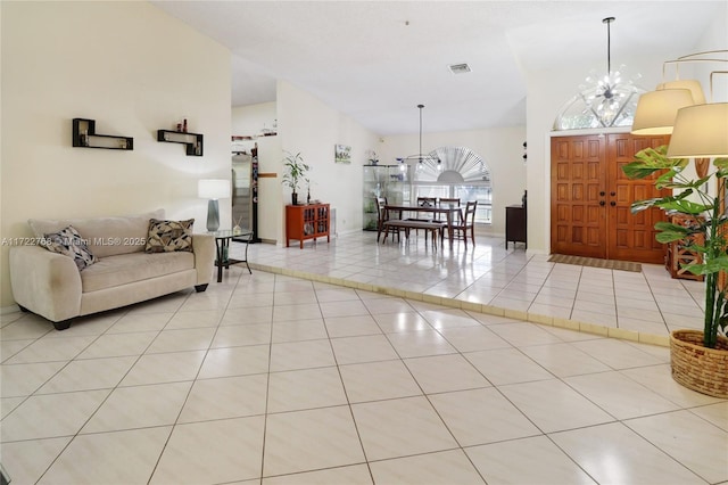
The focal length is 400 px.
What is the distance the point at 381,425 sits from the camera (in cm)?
195

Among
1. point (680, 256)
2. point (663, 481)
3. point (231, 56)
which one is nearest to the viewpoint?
point (663, 481)

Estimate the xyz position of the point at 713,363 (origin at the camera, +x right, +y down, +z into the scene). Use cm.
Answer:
(194, 67, 220)

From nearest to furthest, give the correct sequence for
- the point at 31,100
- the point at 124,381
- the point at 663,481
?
the point at 663,481 → the point at 124,381 → the point at 31,100

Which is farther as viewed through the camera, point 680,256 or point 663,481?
point 680,256

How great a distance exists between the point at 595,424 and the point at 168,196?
4934mm

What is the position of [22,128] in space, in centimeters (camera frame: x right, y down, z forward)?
(-311, -104, 360)

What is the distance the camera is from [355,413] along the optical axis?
2.04m

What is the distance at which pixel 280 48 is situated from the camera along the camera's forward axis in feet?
18.2

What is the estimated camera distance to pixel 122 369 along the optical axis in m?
2.54

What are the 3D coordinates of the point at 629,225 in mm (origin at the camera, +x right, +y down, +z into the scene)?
(3913, -243, 5828)

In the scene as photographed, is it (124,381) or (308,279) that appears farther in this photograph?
(308,279)

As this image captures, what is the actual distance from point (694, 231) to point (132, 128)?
524 cm

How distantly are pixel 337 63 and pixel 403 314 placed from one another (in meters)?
4.20

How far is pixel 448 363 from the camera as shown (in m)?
2.62

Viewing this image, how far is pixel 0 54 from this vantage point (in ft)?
11.2

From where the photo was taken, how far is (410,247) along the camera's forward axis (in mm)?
7145

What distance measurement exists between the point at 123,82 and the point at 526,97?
20.1 feet

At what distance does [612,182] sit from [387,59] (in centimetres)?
381

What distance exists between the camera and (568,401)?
85.0 inches

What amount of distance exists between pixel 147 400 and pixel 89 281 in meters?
1.72

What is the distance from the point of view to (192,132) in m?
5.23
